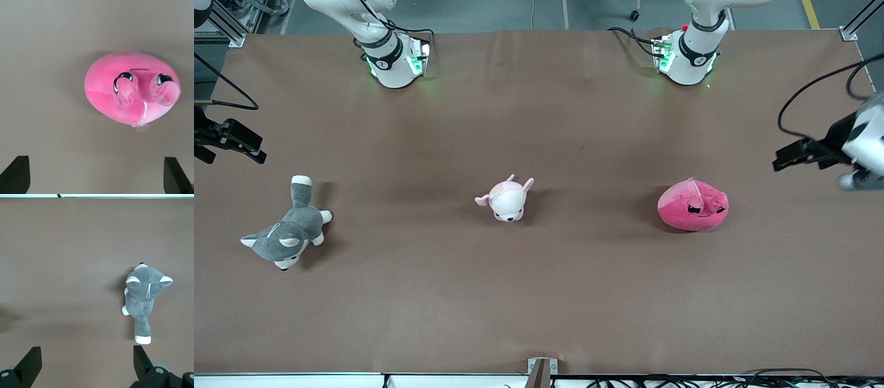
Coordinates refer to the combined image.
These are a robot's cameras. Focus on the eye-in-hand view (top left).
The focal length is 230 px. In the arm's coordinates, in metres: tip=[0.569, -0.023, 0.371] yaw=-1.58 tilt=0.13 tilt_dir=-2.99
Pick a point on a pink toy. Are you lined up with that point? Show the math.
Pink toy: pixel (131, 89)
Going straight down, the gripper lands at: (102, 87)
Error right in the image: about 0.046 m
Error up in the image: about 0.012 m
Image right, in the arm's axes = (cos(yaw), sin(yaw)) = (cos(-1.58), sin(-1.58)) = (-0.009, -1.000)
Image up, in the arm's axes = (-sin(yaw), cos(yaw)) = (1.000, -0.009)
Move = error right * image right + error up * image up = 0.046 * (-0.009, -1.000) + 0.012 * (1.000, -0.009) = (0.012, -0.046) m
Target = tip + move = (0.569, -0.023) + (0.012, -0.046) = (0.581, -0.069) m
Distance to move = sqrt(0.012^2 + (-0.046)^2) = 0.048 m
Lined up (within 0.02 m)? 0.048 >= 0.02, so no
